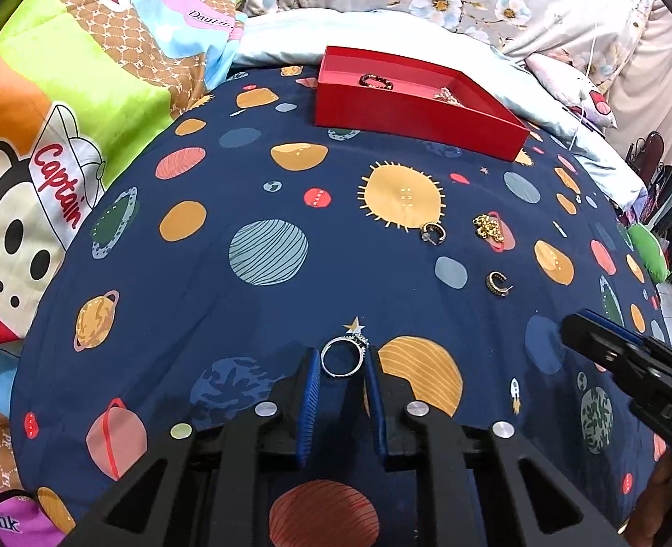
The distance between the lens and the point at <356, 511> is 0.092 metres.
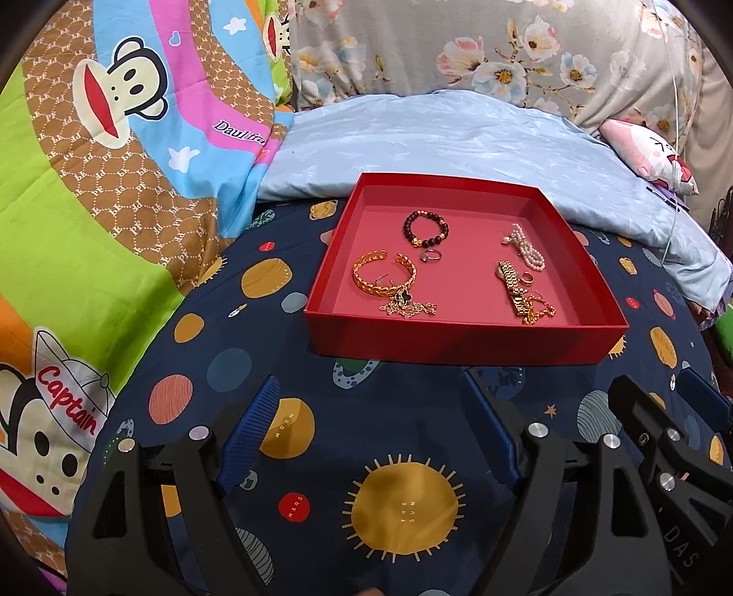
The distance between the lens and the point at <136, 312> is 0.207 metres.
